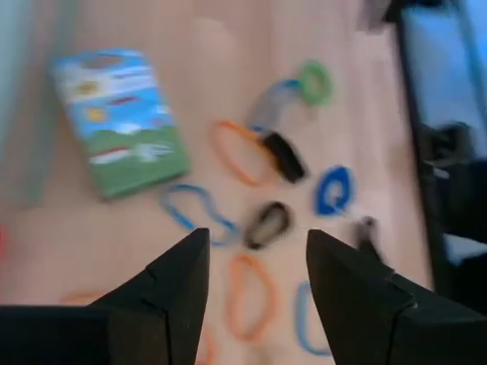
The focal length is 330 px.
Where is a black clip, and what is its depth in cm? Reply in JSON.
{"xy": [275, 211], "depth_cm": 31.1}
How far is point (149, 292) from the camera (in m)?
0.064
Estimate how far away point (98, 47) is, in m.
0.293
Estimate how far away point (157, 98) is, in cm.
27.1
